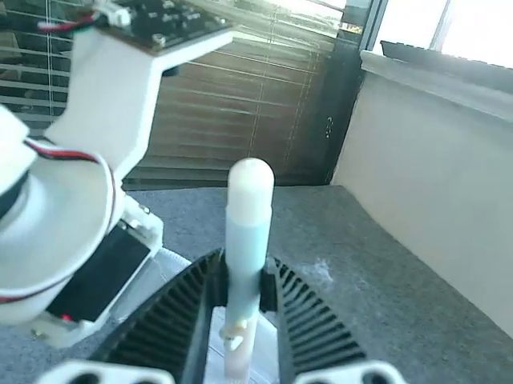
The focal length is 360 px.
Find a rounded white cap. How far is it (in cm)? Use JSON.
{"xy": [252, 176], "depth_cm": 10.0}
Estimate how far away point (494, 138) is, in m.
0.462
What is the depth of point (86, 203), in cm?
10.9
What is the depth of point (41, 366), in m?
0.302
